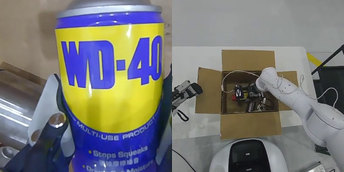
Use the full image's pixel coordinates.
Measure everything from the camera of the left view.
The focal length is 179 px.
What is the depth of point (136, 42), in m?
0.080
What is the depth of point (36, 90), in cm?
13.4
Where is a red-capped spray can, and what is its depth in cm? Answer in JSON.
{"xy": [110, 50], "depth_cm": 7.9}
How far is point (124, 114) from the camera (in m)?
0.087
